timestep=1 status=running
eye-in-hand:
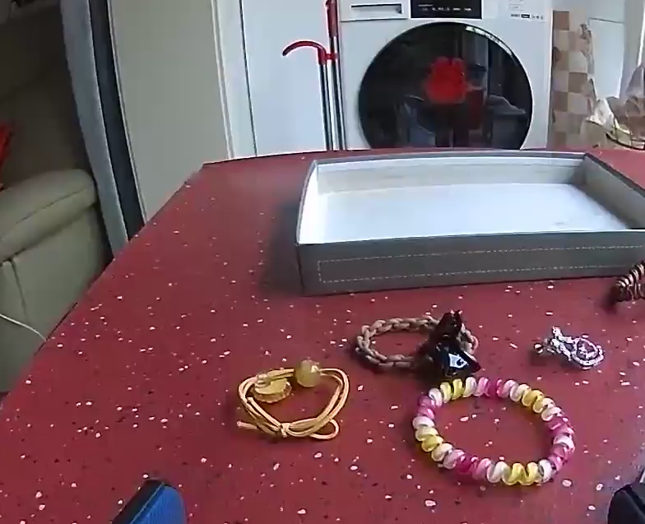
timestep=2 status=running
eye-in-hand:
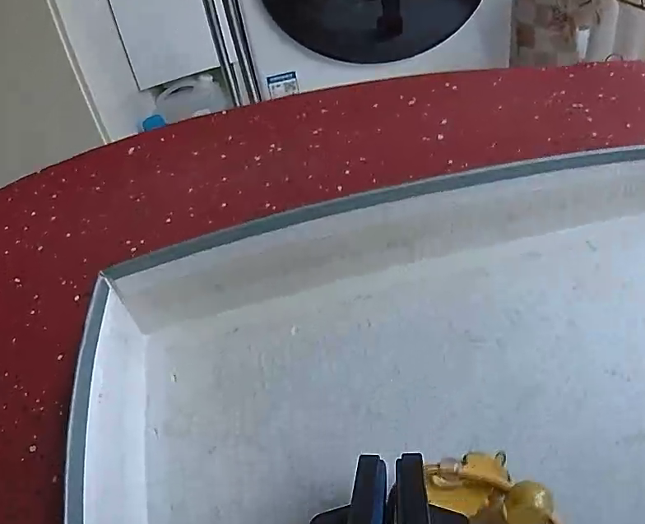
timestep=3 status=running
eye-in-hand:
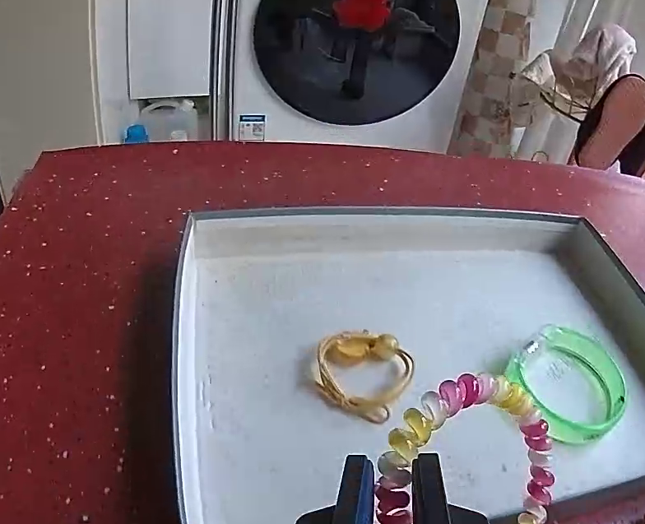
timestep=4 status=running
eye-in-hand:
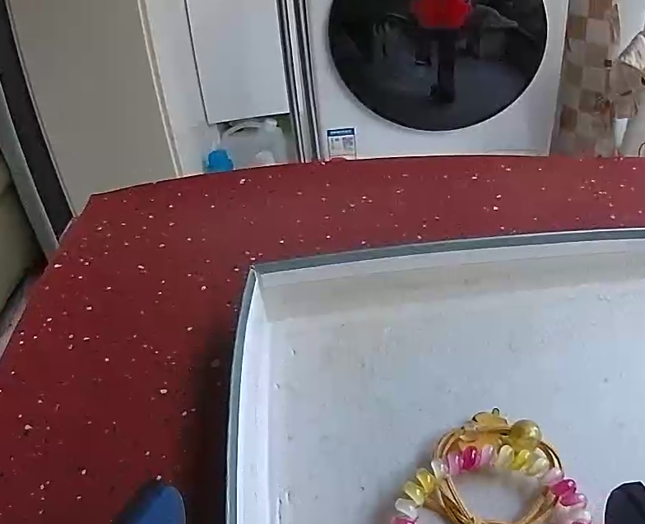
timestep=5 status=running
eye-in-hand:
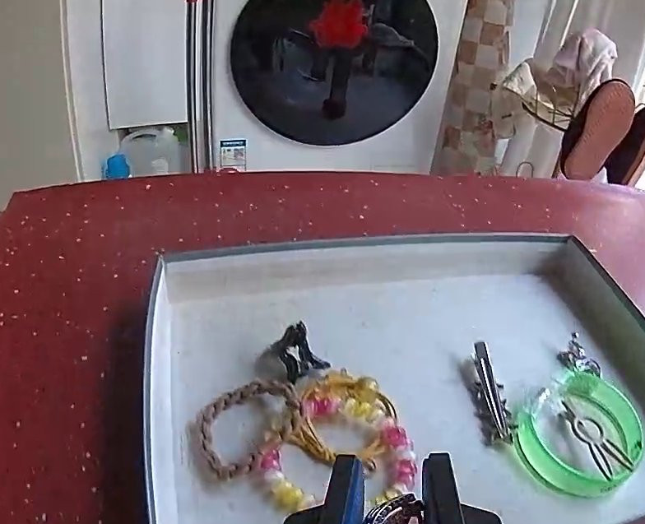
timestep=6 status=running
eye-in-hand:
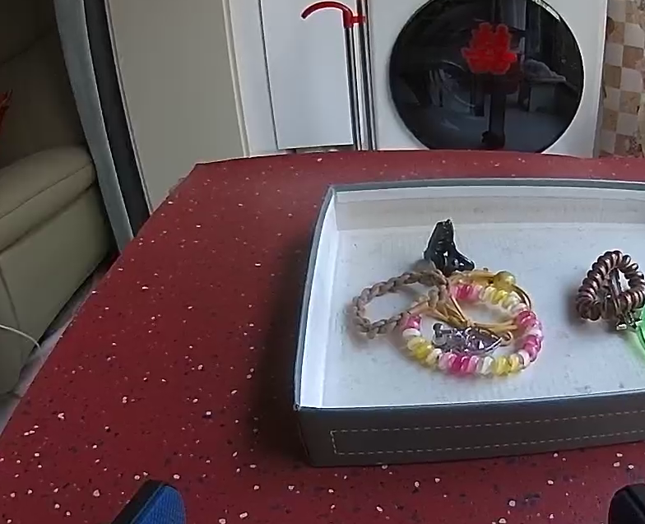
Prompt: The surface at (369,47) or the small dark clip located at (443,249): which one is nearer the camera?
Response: The small dark clip located at (443,249).

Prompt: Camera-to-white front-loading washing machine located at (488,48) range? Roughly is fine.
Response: 1146 millimetres.

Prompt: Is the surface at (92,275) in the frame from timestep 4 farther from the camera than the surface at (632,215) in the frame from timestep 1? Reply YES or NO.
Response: NO.

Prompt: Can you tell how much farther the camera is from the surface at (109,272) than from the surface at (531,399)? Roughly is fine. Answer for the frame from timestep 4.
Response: 124 millimetres.

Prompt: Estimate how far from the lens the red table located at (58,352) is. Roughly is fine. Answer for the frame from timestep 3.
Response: 268 millimetres.

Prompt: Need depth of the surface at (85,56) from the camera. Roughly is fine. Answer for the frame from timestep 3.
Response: 841 millimetres.

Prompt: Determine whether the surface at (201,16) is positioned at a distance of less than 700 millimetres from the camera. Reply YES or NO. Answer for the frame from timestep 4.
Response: NO.

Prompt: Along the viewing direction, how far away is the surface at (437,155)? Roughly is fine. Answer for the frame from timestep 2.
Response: 253 millimetres.

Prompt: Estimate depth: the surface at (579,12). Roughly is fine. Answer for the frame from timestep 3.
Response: 1137 millimetres.

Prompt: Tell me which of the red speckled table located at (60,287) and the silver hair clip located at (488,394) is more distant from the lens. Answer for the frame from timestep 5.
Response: The red speckled table.

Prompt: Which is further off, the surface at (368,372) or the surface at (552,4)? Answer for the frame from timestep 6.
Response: The surface at (552,4).

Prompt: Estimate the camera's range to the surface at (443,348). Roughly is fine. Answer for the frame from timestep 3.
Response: 285 millimetres.

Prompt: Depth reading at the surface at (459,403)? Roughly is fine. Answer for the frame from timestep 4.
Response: 207 millimetres.

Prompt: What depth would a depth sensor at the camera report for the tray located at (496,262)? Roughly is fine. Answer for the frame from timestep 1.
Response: 318 millimetres.

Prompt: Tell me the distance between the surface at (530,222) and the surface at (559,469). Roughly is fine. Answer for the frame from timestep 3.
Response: 194 millimetres.

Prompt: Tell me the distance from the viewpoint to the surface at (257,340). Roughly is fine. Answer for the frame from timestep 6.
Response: 284 millimetres.

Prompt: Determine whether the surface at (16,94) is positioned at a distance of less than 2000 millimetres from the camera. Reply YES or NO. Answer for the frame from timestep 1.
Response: YES.

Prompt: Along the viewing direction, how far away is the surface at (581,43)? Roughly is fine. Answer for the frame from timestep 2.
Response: 1127 millimetres.

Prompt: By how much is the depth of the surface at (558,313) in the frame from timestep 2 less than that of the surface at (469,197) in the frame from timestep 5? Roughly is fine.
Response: 291 millimetres.

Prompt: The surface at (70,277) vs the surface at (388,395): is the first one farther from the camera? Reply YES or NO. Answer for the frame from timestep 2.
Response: YES.

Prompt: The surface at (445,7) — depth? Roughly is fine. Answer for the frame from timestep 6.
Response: 1112 millimetres.

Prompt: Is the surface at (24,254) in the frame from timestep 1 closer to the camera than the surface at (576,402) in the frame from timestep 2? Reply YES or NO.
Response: NO.

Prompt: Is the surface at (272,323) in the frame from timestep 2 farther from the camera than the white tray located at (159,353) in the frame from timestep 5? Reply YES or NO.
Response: NO.

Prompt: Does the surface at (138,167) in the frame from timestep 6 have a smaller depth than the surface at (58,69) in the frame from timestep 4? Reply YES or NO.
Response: NO.

